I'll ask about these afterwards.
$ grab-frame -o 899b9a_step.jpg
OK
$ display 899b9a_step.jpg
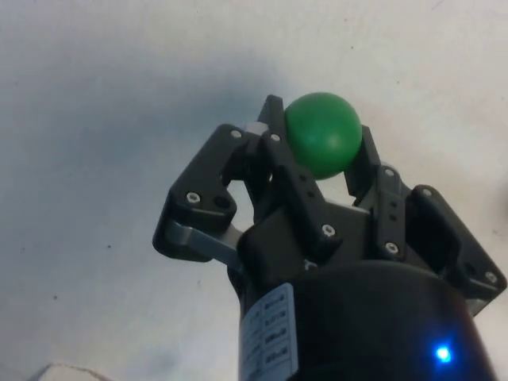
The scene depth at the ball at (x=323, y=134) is 207 millimeters.
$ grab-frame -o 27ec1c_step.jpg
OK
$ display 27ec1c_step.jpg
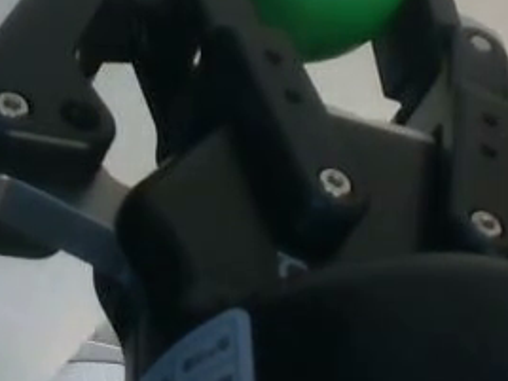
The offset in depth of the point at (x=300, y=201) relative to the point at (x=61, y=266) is -436 millimeters.
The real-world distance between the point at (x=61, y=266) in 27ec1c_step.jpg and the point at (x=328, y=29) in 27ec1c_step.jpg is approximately 389 millimeters.
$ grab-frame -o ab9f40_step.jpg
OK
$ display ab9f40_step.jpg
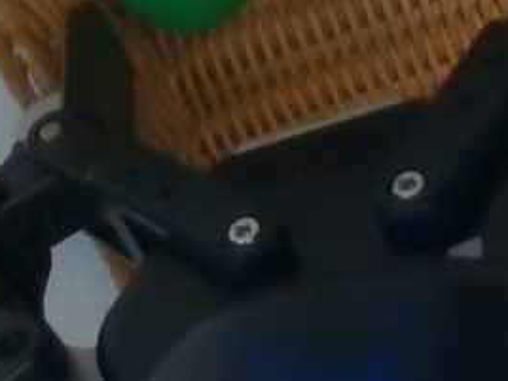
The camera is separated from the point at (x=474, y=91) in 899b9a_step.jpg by 323 millimeters.
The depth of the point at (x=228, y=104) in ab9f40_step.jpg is 374 millimeters.
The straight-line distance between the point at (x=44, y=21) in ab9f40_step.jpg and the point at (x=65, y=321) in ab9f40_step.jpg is 174 millimeters.
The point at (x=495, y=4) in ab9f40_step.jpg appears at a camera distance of 367 millimeters.
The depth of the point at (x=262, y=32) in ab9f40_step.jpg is 358 millimeters.
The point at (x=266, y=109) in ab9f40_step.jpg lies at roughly 377 millimeters from the camera.
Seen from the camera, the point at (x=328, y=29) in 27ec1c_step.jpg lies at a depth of 211 millimeters.
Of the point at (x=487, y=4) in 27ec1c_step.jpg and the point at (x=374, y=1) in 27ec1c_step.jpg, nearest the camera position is the point at (x=374, y=1) in 27ec1c_step.jpg.
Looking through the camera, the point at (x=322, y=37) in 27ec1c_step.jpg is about 212 millimeters away.
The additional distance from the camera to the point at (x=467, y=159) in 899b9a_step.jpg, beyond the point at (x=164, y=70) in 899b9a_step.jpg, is 50 millimeters.
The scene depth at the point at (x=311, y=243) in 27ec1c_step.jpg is 143 millimeters.
